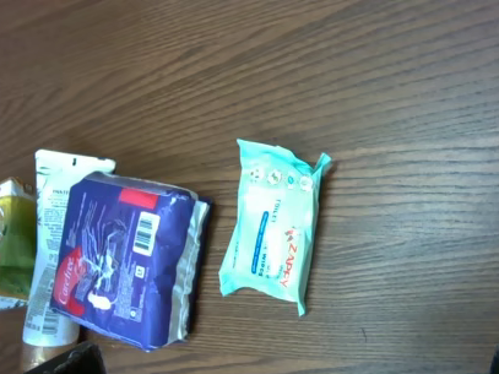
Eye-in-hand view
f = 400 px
To bring the tool in line with the barcode at pixel <148, 220>, nudge it left.
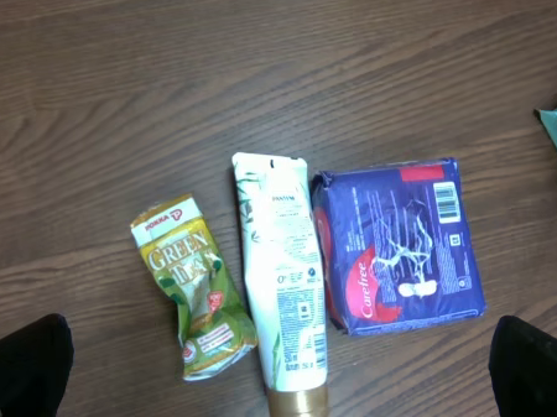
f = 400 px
To bring the tool in line with the barcode at pixel <448, 206>, nudge it right.
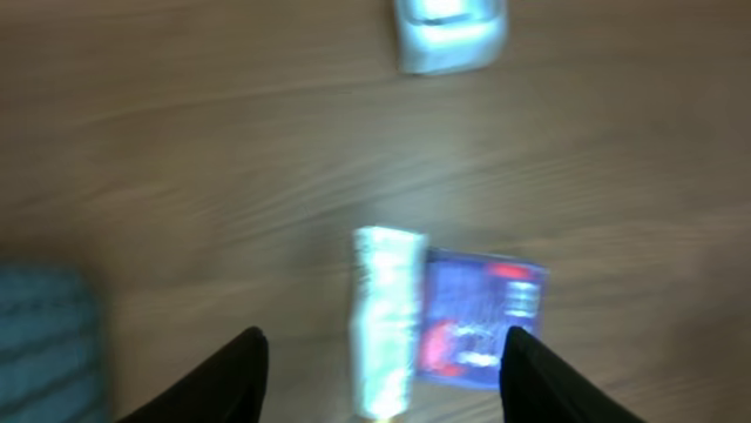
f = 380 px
To bring the tool in line with the purple pack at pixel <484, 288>, nudge it right.
